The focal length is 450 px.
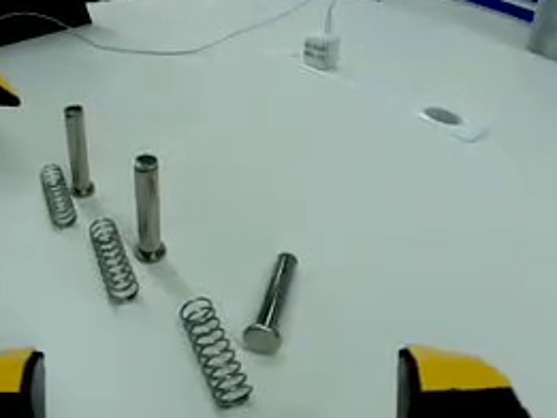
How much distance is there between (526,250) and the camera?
27.3cm

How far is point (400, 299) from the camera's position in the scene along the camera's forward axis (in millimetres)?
231

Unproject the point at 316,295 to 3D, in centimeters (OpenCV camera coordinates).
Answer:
(2.0, 4.4, 22.8)

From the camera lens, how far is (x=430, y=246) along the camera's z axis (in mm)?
270

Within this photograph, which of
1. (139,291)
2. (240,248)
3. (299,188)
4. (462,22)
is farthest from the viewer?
(462,22)

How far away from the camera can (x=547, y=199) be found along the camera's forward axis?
0.33 meters

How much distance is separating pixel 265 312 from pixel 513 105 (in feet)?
1.54

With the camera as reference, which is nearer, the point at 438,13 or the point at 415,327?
the point at 415,327

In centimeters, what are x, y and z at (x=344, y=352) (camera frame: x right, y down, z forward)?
(3.1, 6.7, 19.9)

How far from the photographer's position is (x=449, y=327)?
21.6 cm

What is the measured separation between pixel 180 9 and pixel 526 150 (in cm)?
62.8

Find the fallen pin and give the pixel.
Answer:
(272, 303)

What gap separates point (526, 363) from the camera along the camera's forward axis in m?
0.20

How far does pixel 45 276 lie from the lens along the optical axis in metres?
0.21

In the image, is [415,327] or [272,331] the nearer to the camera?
[272,331]

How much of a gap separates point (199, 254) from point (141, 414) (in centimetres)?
10.0

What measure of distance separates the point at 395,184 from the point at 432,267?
88 mm

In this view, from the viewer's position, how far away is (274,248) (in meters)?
0.25
